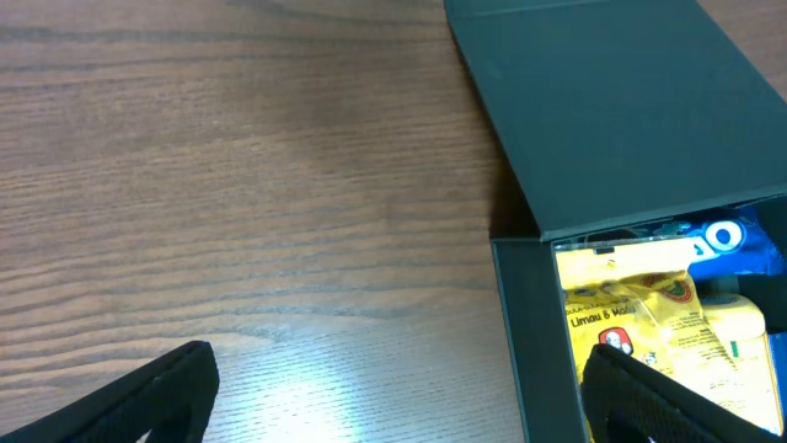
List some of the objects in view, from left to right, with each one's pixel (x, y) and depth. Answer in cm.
- dark green box: [604, 115]; 25.0 cm
- yellow snack packet: [640, 300]; 23.4 cm
- blue plastic packet: [728, 241]; 26.9 cm

